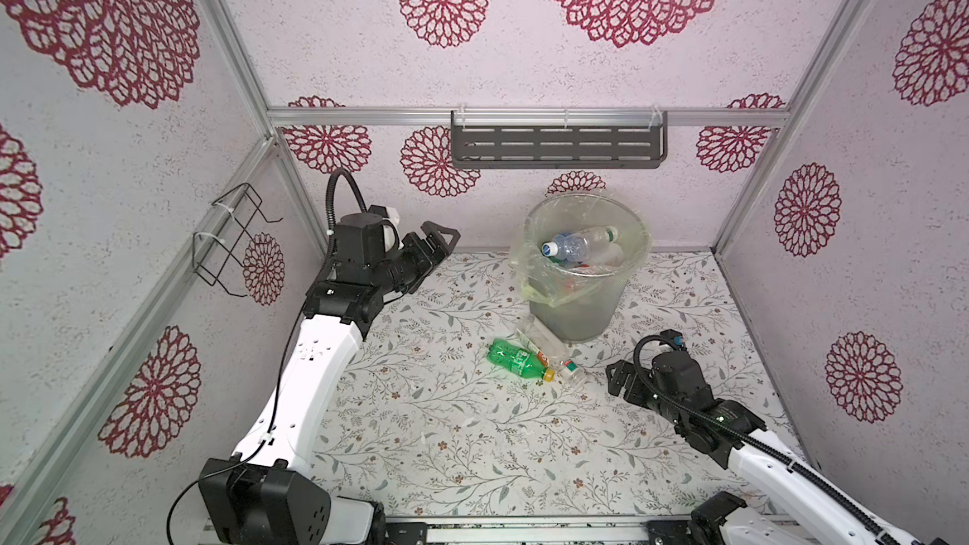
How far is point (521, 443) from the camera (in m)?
0.875
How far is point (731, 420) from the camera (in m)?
0.570
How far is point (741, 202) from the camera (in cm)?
113.6
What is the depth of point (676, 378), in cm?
61.5
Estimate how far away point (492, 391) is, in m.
0.952
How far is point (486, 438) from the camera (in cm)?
88.2
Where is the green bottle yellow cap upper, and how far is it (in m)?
(525, 363), 0.931 m
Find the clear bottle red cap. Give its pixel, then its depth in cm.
(607, 256), 93.7 cm
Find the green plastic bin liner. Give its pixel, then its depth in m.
(544, 279), 0.858 m
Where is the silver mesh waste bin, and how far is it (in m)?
(584, 303), 0.956 m
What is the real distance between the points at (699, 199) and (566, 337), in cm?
55.0
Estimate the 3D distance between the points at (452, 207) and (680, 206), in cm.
64.2
